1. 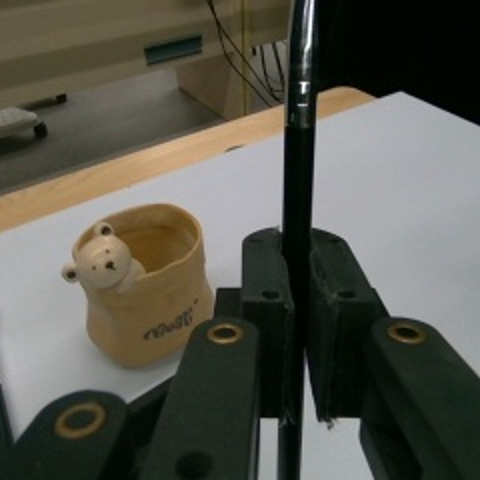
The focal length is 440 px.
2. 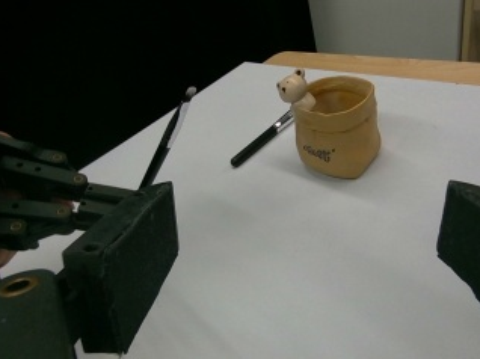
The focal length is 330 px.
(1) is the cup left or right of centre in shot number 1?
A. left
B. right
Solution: A
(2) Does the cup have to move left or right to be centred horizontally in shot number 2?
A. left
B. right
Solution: A
